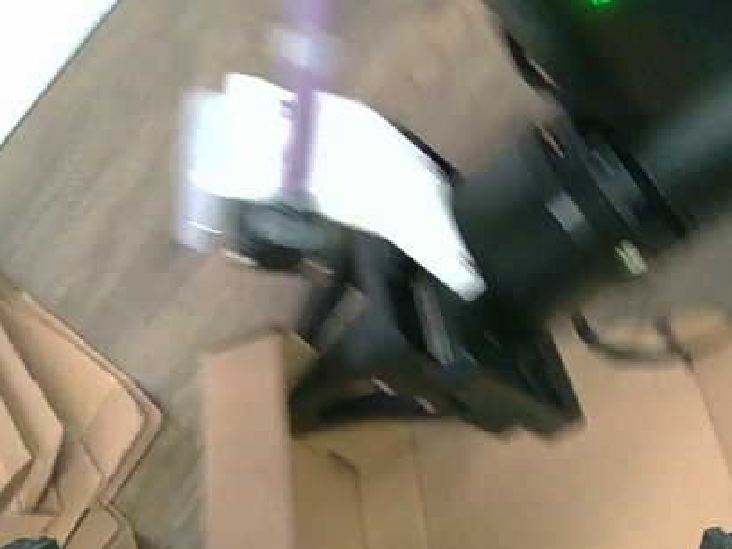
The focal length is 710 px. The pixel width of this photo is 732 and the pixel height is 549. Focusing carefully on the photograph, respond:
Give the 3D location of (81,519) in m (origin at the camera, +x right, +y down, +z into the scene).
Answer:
(-0.152, 0.130, 0.367)

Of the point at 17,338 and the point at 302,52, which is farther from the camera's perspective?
the point at 17,338

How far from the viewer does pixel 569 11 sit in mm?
139

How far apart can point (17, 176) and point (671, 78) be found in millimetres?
537

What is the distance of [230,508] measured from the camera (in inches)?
8.01

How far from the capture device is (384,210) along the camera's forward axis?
0.623ft

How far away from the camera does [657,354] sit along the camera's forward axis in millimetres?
312

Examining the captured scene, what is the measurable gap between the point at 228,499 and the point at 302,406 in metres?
0.05

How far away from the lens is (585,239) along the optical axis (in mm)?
189

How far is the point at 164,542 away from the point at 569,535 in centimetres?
20.9

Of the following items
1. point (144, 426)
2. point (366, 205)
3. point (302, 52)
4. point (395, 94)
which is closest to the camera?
point (302, 52)

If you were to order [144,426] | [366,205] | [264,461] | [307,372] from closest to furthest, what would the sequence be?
[366,205] → [264,461] → [307,372] → [144,426]

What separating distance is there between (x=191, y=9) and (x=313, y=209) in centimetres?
46.7

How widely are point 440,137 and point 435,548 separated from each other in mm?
231

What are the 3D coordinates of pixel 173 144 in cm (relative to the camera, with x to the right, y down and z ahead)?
(-13.7, -9.2, 50.9)

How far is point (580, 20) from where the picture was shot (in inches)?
5.55

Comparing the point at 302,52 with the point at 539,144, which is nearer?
the point at 302,52

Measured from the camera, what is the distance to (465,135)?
0.41 metres

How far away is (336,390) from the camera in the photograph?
0.746 feet

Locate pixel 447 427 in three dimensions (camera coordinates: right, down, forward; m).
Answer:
(0.039, 0.074, 0.334)

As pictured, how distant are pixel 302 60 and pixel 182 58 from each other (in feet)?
1.45

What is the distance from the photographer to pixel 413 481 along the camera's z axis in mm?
328

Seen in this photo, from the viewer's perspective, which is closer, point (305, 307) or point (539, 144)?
point (539, 144)
